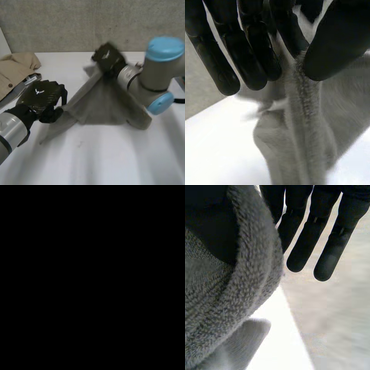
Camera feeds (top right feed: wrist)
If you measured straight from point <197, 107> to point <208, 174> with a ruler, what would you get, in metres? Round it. ~0.42 m
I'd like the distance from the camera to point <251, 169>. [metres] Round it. Roughly 0.31 m.
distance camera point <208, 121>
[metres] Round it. I'd estimate 0.57 m.
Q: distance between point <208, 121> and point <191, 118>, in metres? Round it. About 0.14 m apart.
